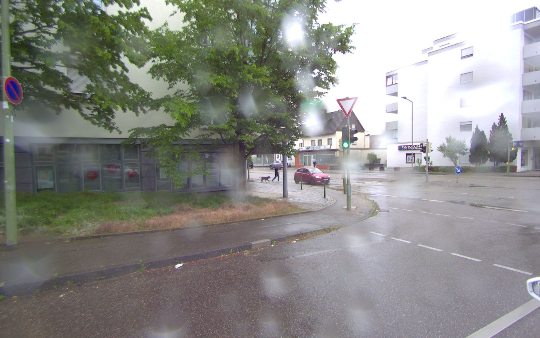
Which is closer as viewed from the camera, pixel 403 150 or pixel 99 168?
pixel 99 168

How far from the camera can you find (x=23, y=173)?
30.1 ft

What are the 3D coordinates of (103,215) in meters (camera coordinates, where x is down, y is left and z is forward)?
(0.91, 3.55, 5.84)

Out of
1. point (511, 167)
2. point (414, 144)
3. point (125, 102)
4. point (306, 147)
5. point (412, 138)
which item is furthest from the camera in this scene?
point (306, 147)

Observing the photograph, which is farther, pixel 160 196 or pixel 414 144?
pixel 414 144

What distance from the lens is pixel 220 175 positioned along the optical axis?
1345 centimetres

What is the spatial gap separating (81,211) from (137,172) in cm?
467

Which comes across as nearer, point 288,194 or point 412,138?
point 288,194

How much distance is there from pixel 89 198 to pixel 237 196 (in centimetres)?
457

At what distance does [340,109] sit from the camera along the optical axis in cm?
1070

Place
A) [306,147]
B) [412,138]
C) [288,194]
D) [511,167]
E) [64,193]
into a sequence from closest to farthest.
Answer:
[64,193] < [288,194] < [511,167] < [412,138] < [306,147]

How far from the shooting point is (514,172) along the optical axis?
2546 cm

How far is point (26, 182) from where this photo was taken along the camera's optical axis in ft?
30.2

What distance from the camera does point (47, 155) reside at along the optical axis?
386 inches

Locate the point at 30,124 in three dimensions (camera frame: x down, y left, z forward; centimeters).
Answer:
(-150, 804, 922)

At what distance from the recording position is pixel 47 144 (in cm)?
979

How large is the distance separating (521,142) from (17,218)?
4066 cm

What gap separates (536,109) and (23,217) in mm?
41029

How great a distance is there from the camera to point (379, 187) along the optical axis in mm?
19587

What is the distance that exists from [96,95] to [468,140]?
3473 cm

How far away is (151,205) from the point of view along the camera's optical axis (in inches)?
312

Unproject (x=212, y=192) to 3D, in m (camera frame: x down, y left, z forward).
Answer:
(0.89, 2.54, 11.82)

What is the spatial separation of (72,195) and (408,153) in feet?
130
